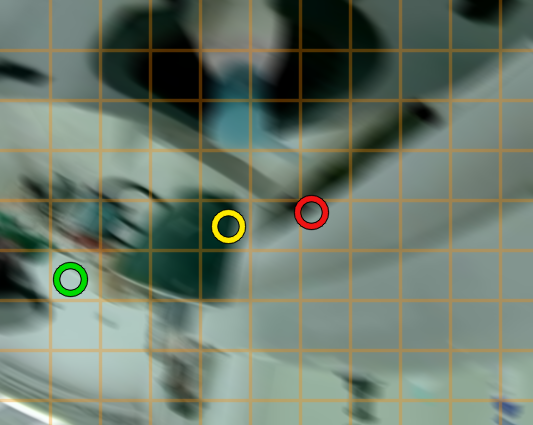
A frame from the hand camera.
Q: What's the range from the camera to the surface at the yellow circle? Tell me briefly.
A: The depth is 1.0 m.
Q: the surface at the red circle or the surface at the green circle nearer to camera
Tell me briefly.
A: The surface at the red circle is in front.
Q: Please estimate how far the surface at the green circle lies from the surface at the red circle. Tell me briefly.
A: Roughly 4.2 m in a straight line.
